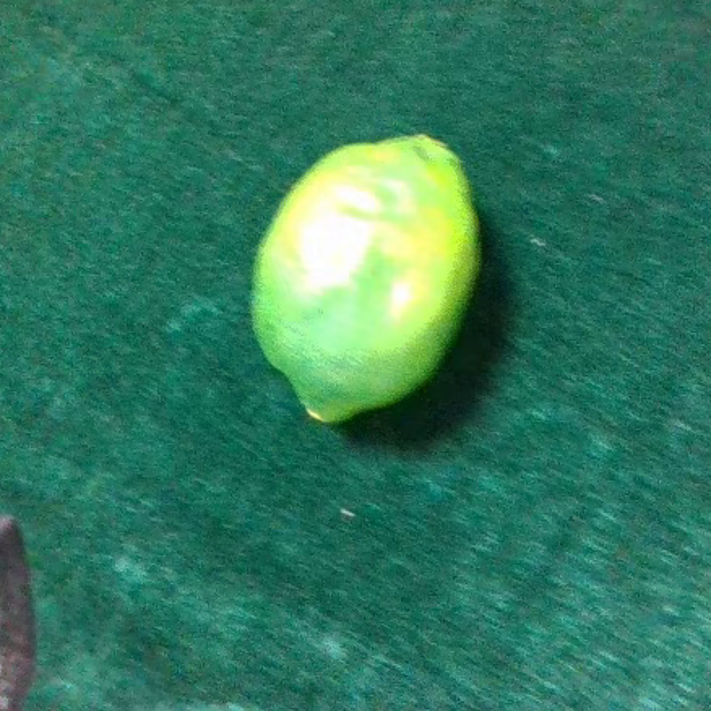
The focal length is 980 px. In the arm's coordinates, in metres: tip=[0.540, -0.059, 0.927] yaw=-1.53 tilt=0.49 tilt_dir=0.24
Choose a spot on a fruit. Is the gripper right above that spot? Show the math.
Fruit: pixel (369, 249)
Where the gripper would land: (450, 474)
Error right in the image ≈ -0.019 m
Error up in the image ≈ 0.064 m
Image right, in the arm's axes = (cos(yaw), sin(yaw)) = (cos(-1.53), sin(-1.53)) = (0.041, -0.999)
Image up, in the arm's axes = (-sin(yaw), cos(yaw)) = (0.999, 0.041)
Move = error right * image right + error up * image up = -0.019 * (0.041, -0.999) + 0.064 * (0.999, 0.041) = (0.063, 0.022) m
Target = tip + move = (0.540, -0.059) + (0.063, 0.022) = (0.603, -0.037) m
Distance to move = sqrt(0.063^2 + 0.022^2) = 0.067 m
Lined up (within 0.02 m)? 0.067 >= 0.02, so no
